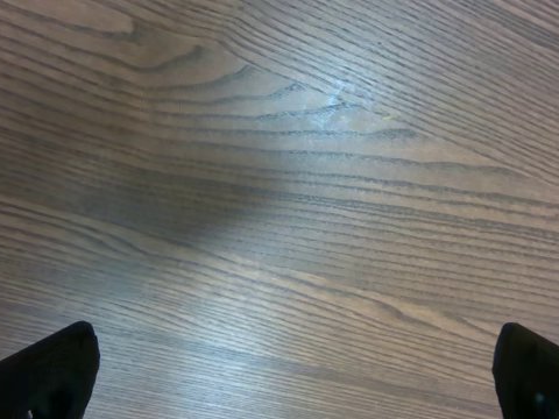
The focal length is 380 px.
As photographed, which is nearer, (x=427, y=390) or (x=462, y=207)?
(x=462, y=207)

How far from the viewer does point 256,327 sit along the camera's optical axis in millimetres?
279

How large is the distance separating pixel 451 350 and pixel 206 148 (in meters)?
0.255

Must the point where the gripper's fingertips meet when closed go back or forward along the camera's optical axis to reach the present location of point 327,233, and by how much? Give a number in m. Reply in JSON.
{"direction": "forward", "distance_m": 0.171}

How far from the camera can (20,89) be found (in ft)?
0.718

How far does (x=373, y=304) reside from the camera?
0.941 ft

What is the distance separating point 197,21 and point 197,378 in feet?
0.807

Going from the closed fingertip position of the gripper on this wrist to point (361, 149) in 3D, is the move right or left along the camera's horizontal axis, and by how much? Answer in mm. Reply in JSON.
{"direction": "right", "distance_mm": 53}

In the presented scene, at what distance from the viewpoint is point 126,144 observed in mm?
234

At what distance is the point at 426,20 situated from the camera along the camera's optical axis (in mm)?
236

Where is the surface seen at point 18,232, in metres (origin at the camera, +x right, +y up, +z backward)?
(-0.164, -0.014, -0.240)

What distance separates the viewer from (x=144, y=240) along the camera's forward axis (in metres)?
0.251

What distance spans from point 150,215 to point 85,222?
0.041m

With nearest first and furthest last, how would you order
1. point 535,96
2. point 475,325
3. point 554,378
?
point 554,378
point 535,96
point 475,325

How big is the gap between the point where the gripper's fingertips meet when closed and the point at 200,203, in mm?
168

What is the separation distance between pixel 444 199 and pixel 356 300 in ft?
0.324

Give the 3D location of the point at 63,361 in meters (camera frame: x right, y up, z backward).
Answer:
(-0.047, -0.033, -0.083)

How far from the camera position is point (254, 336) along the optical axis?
281mm

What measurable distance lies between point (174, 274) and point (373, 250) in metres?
0.142

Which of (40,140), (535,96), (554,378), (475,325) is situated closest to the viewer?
(554,378)

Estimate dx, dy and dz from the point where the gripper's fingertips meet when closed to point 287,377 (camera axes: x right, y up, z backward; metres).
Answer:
(0.004, -0.098, -0.200)

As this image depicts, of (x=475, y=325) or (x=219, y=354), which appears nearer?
(x=219, y=354)

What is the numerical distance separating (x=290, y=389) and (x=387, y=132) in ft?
0.689

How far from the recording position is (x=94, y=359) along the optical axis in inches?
3.86

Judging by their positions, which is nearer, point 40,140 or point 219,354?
point 40,140

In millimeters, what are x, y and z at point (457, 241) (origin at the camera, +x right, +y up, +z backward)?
(135, -24, -281)

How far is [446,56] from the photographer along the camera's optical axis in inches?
9.58
